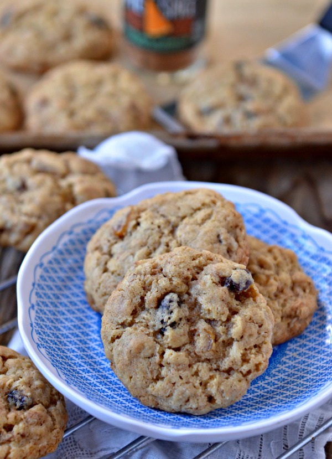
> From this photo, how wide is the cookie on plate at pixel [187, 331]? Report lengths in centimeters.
~7.3 centimetres
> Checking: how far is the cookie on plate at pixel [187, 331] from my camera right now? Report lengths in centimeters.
~33.8 centimetres
